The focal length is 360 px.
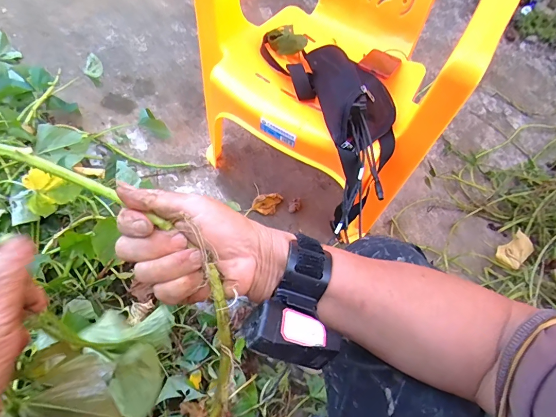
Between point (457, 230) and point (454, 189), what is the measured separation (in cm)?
14.9

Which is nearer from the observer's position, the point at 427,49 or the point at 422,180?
the point at 422,180

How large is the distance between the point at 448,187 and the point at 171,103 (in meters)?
0.87

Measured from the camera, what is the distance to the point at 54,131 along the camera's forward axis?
2.958 feet

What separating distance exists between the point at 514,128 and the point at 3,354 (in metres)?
1.37

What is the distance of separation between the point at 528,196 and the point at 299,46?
0.69m

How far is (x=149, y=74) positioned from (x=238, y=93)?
2.013ft

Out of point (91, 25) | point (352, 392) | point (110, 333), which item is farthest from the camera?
point (91, 25)

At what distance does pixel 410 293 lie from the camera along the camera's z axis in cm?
27.6

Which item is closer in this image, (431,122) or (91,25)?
(431,122)

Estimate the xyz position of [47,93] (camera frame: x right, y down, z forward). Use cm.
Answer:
(-58.3, -29.0, 92.0)

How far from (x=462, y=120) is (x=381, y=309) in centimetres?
110.9

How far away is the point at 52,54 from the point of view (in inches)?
46.63

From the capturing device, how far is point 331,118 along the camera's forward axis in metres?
0.63

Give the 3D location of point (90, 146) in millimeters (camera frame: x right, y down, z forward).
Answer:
(-512, -169, 995)

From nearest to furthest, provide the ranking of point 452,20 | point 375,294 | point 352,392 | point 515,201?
1. point 375,294
2. point 352,392
3. point 515,201
4. point 452,20

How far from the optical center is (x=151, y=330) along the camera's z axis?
471 mm

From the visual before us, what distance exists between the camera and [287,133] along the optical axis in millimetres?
695

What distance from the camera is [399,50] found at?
2.676 ft

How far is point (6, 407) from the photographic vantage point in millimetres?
266

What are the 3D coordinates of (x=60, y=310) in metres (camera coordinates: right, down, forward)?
(-0.436, 0.205, 0.731)

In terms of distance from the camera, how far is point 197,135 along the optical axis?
3.531 feet

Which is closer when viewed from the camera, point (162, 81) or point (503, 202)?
point (503, 202)
